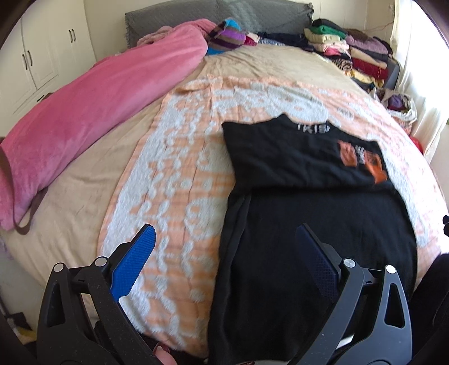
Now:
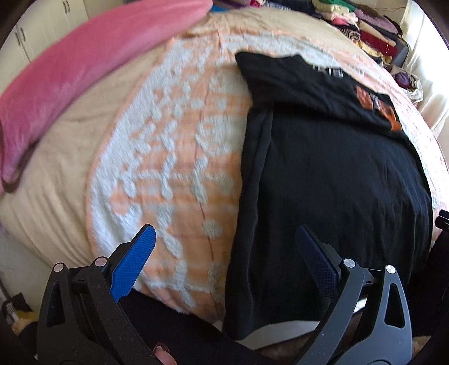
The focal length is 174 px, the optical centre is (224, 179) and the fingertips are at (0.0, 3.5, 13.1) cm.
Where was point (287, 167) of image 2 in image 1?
[257, 250]
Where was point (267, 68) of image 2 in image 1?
[250, 143]
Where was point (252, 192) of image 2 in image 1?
[224, 274]
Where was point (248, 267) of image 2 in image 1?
[222, 323]
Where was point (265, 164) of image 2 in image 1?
[238, 248]
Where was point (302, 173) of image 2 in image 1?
[270, 254]
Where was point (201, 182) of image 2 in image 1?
[188, 262]
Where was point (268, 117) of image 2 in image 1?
[245, 202]
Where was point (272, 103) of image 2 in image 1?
[250, 188]
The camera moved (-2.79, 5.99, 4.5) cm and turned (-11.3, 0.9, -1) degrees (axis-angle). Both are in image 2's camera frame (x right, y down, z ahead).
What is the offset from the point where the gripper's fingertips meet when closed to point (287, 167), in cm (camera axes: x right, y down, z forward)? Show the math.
In image 1: (257, 250)
Lens distortion: too large to triangulate
Estimated depth ≈ 16.9 cm
Right of the camera ≈ 6.5 cm
Down from the camera ≈ -1.2 cm
Offset = (right, down, depth) - fingertips = (6.5, -1.2, 16.9) - (0.0, 3.5, 13.1) = (6.5, -4.7, 3.8) cm
Between the fingers? no
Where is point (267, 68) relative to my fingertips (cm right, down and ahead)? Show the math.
In image 1: (250, 143)
Lens distortion: too large to triangulate
Estimated depth ≈ 23.0 cm
Right of the camera ≈ 7.0 cm
Down from the camera ≈ -17.7 cm
Offset = (right, down, depth) - fingertips = (7.0, -17.7, 23.0) - (0.0, 3.5, 13.1) = (7.0, -21.2, 9.9) cm
Between the fingers? no
